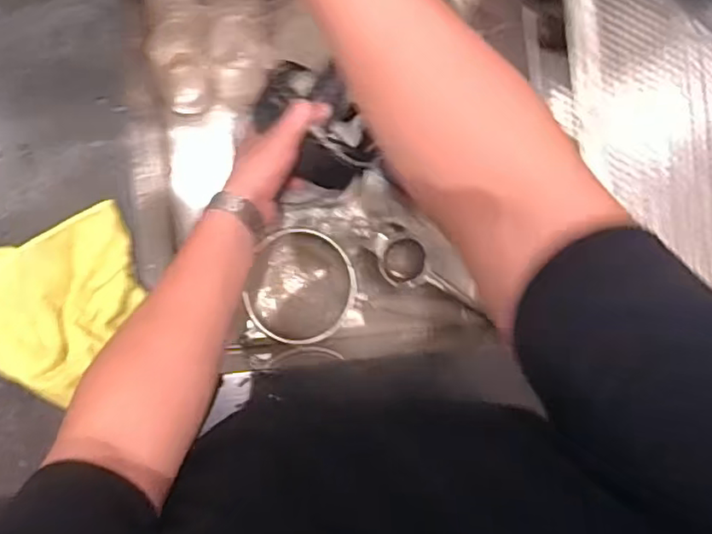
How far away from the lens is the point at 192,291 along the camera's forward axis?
45.8 cm

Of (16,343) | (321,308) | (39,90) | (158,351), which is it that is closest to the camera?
(158,351)

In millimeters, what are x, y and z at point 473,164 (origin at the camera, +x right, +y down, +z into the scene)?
(65, -58, 358)

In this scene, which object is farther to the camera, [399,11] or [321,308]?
[321,308]

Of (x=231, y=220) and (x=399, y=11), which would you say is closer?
(x=399, y=11)

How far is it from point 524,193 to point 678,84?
44.7 centimetres

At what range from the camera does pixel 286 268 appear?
867mm

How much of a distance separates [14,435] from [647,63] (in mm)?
733

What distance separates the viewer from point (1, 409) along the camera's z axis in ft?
1.66

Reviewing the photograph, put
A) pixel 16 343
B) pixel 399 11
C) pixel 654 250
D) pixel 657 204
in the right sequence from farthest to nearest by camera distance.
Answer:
pixel 657 204
pixel 16 343
pixel 399 11
pixel 654 250

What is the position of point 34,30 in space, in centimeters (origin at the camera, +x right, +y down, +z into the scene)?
(-30.4, -22.0, 54.7)

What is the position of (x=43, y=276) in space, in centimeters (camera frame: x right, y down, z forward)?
(-27.7, 1.0, 50.5)

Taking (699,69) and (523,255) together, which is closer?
(523,255)

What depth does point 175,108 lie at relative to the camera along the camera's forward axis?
2.750ft

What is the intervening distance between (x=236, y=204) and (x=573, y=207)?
285 millimetres

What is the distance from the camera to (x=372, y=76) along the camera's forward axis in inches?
14.85

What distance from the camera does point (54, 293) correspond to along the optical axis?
0.51 m

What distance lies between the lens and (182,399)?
1.405 ft

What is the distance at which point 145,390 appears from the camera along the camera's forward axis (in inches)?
16.03

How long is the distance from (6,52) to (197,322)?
1.082 feet

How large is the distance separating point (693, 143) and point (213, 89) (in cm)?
58.0

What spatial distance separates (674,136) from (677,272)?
0.42 m

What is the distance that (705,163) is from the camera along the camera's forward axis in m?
0.69
